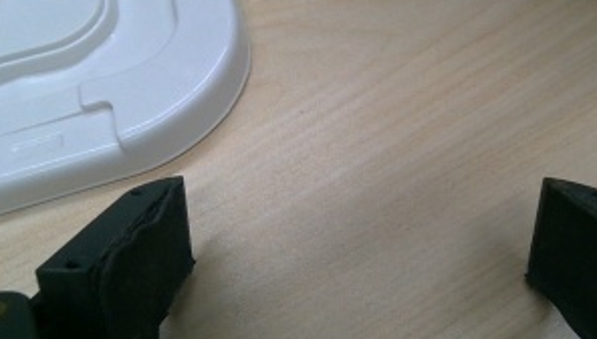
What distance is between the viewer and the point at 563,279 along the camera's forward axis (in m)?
0.079

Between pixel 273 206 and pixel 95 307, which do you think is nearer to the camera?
pixel 95 307

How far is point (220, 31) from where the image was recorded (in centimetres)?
12.5

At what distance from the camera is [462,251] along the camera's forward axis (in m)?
0.103

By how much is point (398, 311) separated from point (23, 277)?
0.288ft

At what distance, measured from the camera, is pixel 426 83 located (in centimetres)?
12.9

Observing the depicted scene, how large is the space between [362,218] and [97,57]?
0.088m

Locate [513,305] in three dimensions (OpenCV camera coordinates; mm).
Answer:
(49, 31, 96)

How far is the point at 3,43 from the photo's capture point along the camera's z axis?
0.420ft

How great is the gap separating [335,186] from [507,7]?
0.291ft

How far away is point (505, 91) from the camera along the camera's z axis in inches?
4.95

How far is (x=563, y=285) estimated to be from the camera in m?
0.079

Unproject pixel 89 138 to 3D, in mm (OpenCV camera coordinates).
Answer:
(-51, -8, 111)

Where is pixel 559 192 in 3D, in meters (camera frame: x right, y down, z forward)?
(0.049, 0.004, 0.079)

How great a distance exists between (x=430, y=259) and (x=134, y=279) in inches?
2.60

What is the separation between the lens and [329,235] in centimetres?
10.7

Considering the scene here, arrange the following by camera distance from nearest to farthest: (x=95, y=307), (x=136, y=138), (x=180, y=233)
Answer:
(x=95, y=307), (x=180, y=233), (x=136, y=138)

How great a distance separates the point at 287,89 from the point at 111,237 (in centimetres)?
7.4

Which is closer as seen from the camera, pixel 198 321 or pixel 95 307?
pixel 95 307

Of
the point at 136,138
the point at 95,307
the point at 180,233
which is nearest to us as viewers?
the point at 95,307

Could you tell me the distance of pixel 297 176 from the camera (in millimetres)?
115

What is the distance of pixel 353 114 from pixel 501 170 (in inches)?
1.68
